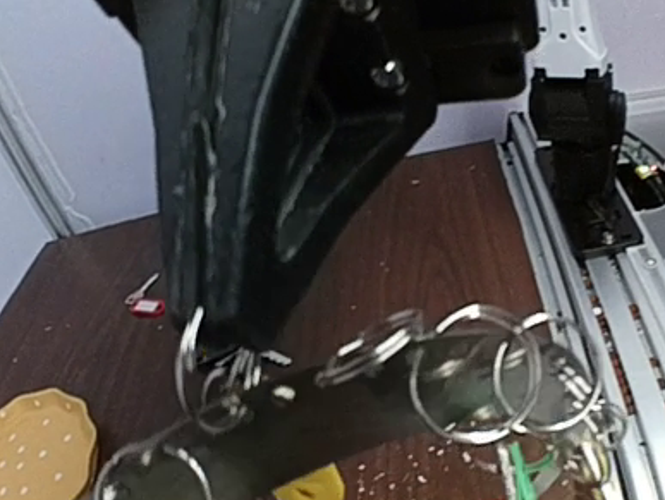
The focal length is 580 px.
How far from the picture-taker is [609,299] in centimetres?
44.5

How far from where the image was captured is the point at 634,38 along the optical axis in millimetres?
646

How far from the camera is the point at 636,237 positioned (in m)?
0.480

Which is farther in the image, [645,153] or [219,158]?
[645,153]

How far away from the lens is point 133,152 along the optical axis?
2.717 feet

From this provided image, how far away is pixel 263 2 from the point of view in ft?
0.280

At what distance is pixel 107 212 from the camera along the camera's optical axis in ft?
2.961

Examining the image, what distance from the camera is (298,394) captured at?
0.293 ft

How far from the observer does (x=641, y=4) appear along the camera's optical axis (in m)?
0.618

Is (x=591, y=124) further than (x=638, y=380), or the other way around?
(x=591, y=124)

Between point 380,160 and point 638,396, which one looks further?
point 638,396

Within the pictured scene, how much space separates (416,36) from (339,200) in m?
0.040

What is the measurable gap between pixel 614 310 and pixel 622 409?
102 mm

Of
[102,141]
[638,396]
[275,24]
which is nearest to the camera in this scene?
[275,24]

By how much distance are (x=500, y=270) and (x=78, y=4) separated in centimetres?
63.9

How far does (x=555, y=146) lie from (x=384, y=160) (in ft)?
1.490

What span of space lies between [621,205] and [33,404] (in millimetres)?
628

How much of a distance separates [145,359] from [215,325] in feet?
1.710

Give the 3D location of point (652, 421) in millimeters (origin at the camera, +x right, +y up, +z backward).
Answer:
(221, -119, -346)

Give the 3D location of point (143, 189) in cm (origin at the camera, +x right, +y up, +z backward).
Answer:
(-29.5, 9.4, -86.9)

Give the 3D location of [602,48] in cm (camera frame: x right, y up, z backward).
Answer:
(22.7, 17.3, -43.5)

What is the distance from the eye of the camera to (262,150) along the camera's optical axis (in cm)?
8.4

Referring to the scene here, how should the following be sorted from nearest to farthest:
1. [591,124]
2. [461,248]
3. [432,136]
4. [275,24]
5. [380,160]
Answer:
[275,24], [380,160], [591,124], [461,248], [432,136]
